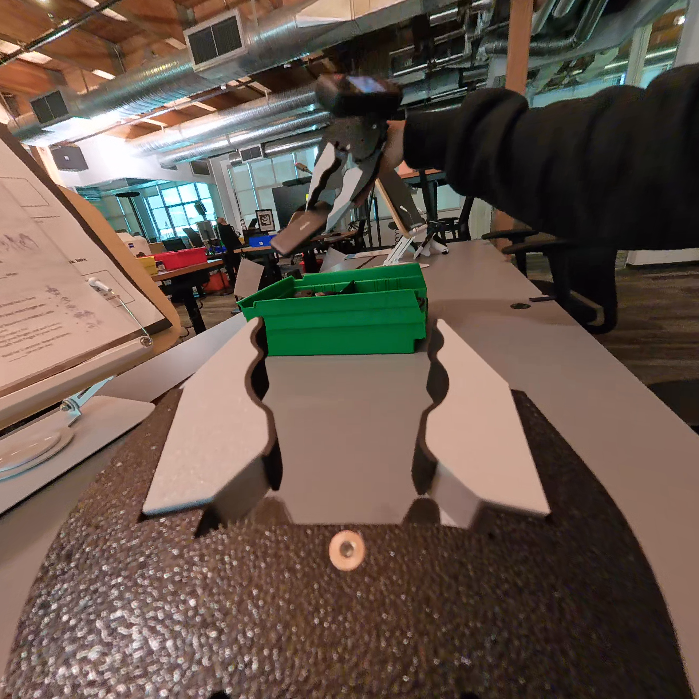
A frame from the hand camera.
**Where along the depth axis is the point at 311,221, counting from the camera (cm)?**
around 45.9 centimetres

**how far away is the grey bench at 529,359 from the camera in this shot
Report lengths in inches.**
around 15.1 inches

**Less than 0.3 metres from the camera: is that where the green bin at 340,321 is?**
nope

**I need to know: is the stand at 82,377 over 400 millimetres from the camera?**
nope

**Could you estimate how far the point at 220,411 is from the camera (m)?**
around 0.082 metres

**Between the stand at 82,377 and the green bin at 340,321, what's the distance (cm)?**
around 30.0 centimetres

